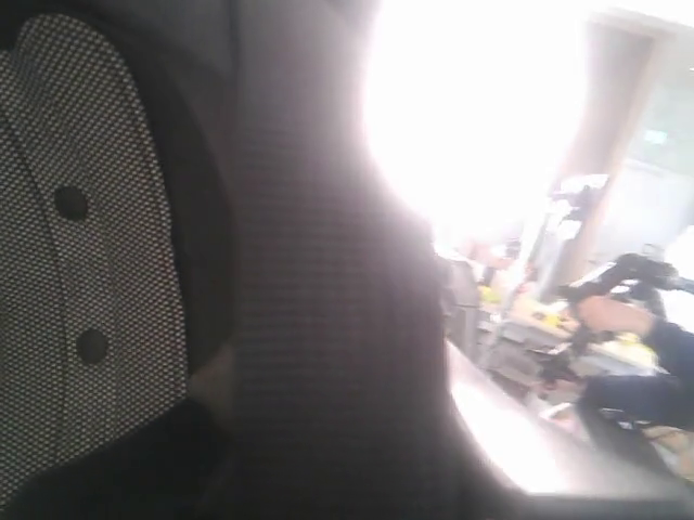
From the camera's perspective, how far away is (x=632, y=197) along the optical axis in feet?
15.738

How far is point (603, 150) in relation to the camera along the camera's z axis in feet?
15.950

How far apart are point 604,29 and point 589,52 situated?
212 millimetres

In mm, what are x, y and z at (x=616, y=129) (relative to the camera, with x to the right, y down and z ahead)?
(2435, -953, 4837)

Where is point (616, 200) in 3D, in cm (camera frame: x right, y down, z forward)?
(242.7, -30.9, 481.7)

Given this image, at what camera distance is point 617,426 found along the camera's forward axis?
4.898 feet

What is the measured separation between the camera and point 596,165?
4.866 m

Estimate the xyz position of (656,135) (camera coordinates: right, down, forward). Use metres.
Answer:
(2.760, -0.883, 4.781)

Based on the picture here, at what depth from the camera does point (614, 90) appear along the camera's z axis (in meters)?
4.809

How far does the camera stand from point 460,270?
162.9 centimetres

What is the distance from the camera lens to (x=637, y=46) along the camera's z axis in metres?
4.688

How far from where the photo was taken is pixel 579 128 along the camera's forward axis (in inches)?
192.04

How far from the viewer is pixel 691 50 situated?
4.604 meters

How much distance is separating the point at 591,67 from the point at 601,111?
39.3cm
